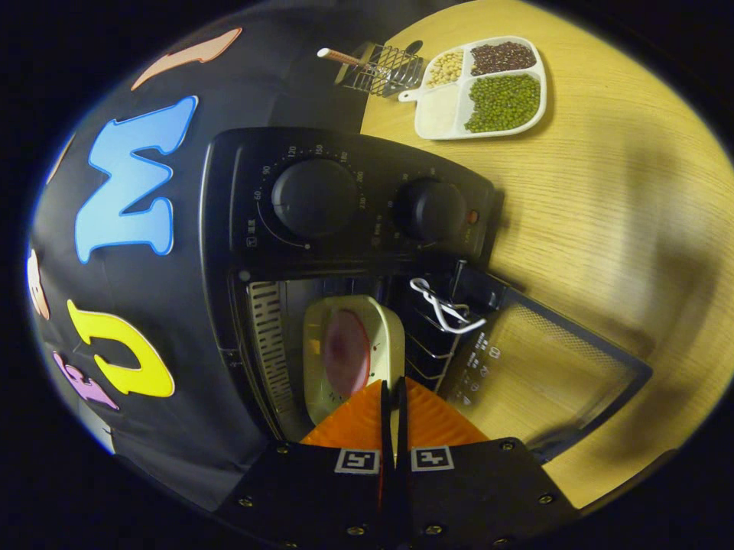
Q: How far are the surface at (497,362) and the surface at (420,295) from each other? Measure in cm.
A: Somewhere around 8.9 cm.
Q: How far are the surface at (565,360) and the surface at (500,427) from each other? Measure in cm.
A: Somewhere around 9.2 cm.
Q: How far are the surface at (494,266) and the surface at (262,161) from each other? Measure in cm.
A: Somewhere around 16.7 cm.
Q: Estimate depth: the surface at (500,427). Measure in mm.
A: Looks like 144 mm.
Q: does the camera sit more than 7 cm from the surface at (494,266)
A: Yep
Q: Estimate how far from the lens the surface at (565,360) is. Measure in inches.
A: Roughly 4.3 in.
